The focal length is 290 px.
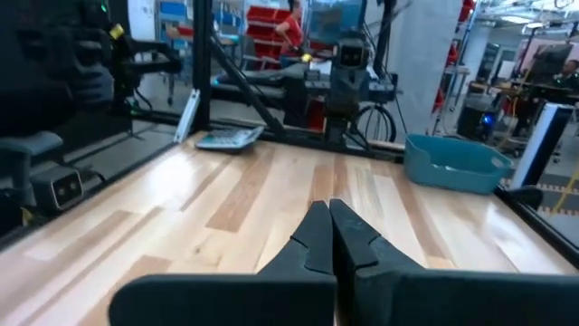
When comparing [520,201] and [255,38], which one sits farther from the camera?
[255,38]

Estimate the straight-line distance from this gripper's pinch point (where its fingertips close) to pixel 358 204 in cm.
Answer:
43.3

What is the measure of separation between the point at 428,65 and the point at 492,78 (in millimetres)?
3271

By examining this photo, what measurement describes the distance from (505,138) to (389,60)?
10.453 ft

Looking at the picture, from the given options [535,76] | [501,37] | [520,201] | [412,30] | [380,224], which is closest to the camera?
[380,224]

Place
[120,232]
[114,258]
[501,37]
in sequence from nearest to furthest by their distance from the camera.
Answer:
[114,258]
[120,232]
[501,37]

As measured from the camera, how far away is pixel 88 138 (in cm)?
236.4

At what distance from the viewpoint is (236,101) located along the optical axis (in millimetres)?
1105

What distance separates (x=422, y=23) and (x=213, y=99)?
68.27 inches

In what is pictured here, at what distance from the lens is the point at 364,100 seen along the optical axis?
560 millimetres

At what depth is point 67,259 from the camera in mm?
321

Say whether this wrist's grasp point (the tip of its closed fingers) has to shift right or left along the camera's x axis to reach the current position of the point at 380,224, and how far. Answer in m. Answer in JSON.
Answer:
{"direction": "right", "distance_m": 0.129}

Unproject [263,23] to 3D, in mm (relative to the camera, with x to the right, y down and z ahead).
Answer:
(-525, -2443, 5046)

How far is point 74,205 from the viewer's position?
0.41 m

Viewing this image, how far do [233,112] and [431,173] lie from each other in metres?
0.77

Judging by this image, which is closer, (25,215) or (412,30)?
(25,215)

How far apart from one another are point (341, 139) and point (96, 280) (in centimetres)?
60.2

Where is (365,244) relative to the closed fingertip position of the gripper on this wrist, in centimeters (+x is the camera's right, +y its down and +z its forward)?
(0.6, 0.1, -3.9)

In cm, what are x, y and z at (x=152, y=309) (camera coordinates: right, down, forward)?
(-1.7, 1.7, 3.5)

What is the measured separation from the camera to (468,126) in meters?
4.61

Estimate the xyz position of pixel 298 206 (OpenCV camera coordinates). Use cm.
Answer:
(0.7, 7.0, 48.9)

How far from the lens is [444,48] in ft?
6.99

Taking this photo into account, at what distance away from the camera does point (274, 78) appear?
1217mm

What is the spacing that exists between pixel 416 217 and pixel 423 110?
2.05 metres

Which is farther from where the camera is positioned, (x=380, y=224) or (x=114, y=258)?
(x=380, y=224)

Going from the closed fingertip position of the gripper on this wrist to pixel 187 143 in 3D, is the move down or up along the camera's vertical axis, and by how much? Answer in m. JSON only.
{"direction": "up", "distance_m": 0.069}

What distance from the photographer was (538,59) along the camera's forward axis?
12.213ft
